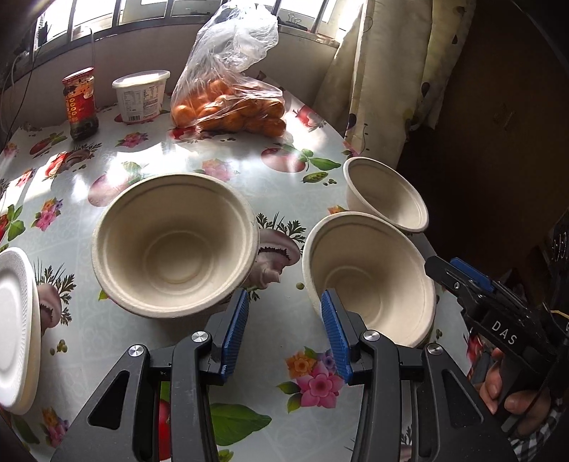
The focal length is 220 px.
Of pixel 123,379 and the white tub located at 142,95, the more remote from the camera is the white tub located at 142,95.
Seen from the camera, of pixel 207,306 and pixel 329,79 the further one is pixel 329,79.
Between the white tub located at 142,95 and pixel 465,288, the distance is twenty inches.
